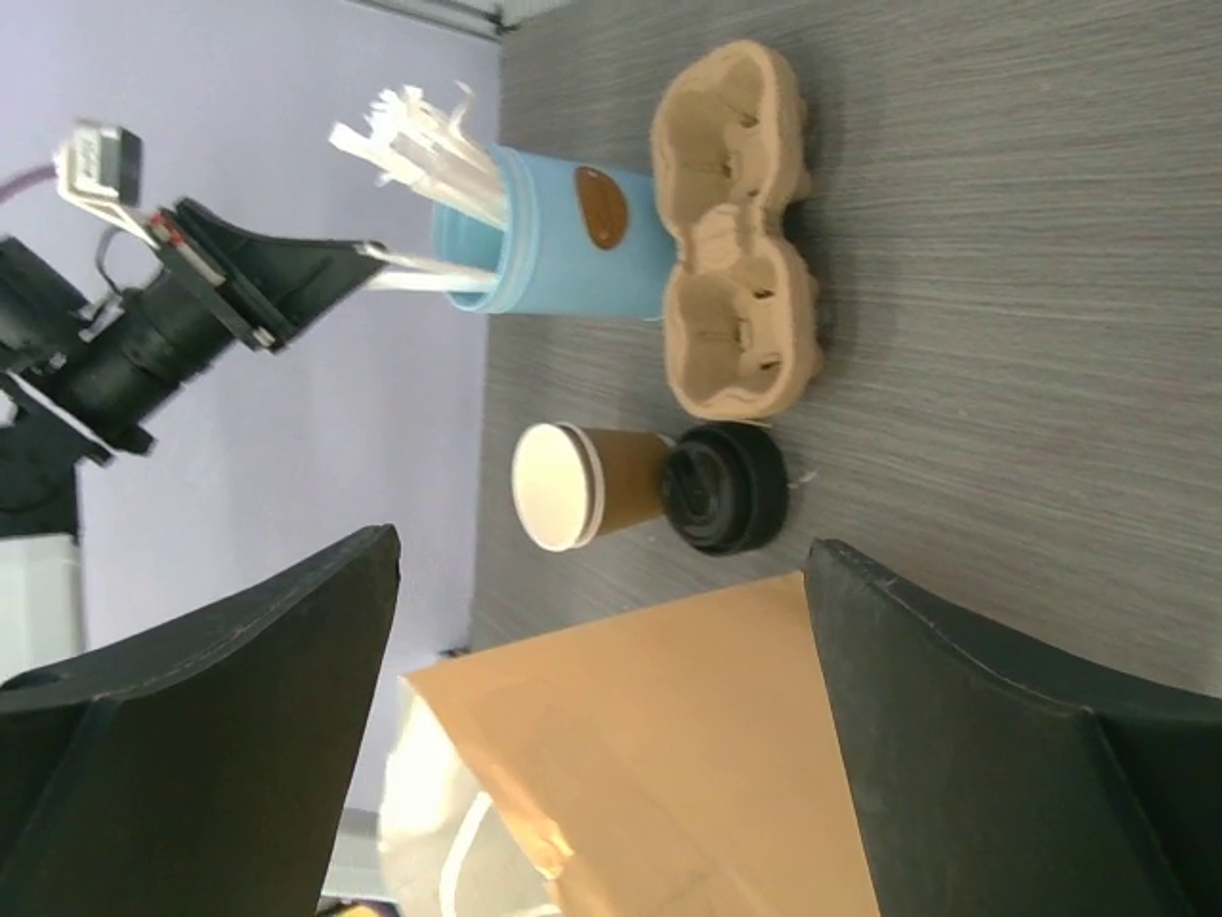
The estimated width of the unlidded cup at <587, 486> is 0.108 m.
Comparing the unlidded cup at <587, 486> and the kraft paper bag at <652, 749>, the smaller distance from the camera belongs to the kraft paper bag.
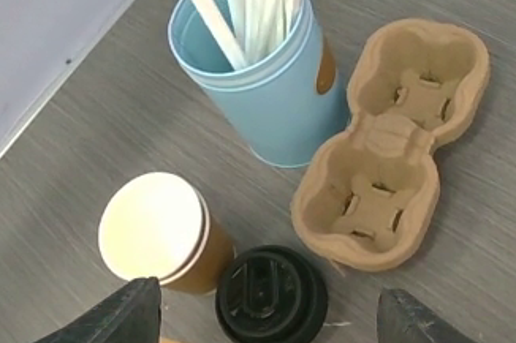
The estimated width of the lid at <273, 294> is 0.088 m.
